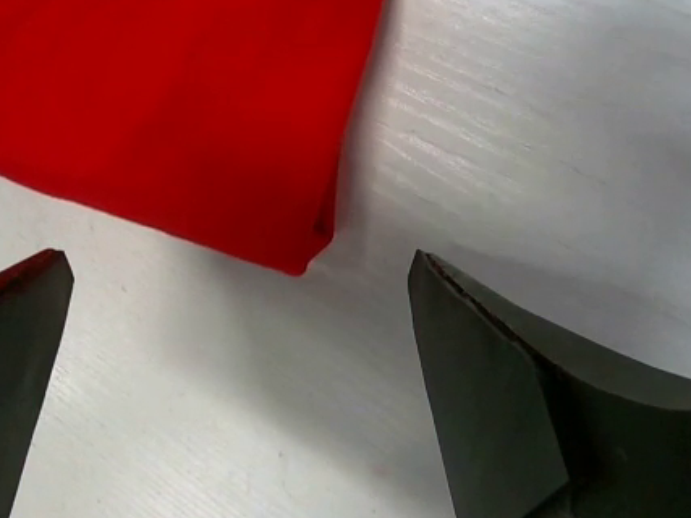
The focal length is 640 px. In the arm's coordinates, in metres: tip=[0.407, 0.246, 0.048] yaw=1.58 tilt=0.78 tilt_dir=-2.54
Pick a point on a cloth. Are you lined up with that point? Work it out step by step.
Cloth: pixel (112, 0)
Going straight down, the gripper lands at: (288, 235)
Error right in the image ≈ -0.054 m
Error up in the image ≈ 0.062 m
Image right, in the arm's axes = (cos(yaw), sin(yaw)) = (cos(1.58), sin(1.58)) = (-0.009, 1.000)
Image up, in the arm's axes = (-sin(yaw), cos(yaw)) = (-1.000, -0.009)
Move = error right * image right + error up * image up = -0.054 * (-0.009, 1.000) + 0.062 * (-1.000, -0.009) = (-0.062, -0.055) m
Goal = tip + move = (0.407, 0.246) + (-0.062, -0.055) = (0.345, 0.191) m
Length of the move = sqrt((-0.062)^2 + (-0.055)^2) = 0.083 m
Lined up (within 0.02 m)? 0.083 >= 0.02, so no
